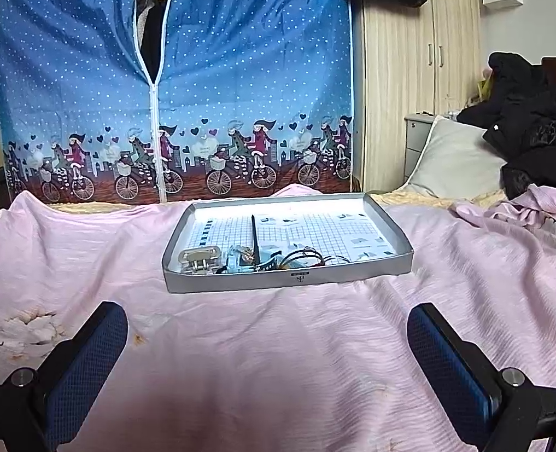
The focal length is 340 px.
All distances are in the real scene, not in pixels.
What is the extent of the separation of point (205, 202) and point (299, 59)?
786 millimetres

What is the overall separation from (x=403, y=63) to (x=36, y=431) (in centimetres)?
154.6

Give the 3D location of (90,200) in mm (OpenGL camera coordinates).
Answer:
(-759, 98, -1211)

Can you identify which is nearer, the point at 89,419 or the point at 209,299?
the point at 89,419

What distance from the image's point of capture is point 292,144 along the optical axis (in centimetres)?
126.4

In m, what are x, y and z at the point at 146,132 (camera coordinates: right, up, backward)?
(-0.486, 0.343, -1.146)

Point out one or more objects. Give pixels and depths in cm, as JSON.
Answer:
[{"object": "shallow grey tray", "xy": [292, 280], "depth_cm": 43.8}, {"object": "blue dotted fabric wardrobe", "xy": [175, 47], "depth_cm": 109.3}, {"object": "pillow", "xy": [454, 157], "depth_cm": 89.0}, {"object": "wooden wardrobe", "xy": [415, 47], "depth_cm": 124.3}, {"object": "pink bedspread", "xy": [273, 376], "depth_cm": 28.8}]

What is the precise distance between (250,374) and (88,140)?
46.76 inches

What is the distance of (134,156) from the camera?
3.852 ft

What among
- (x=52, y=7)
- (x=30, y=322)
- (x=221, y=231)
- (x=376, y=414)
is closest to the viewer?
(x=376, y=414)

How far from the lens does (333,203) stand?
0.662m

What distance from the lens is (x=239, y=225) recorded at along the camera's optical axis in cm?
61.1

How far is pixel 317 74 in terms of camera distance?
118.1 cm

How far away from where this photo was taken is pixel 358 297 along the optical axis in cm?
41.2

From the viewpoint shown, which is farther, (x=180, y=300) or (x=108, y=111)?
(x=108, y=111)

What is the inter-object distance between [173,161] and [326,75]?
2.207 ft

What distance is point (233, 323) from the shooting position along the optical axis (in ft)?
1.210

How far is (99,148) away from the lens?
3.742 ft
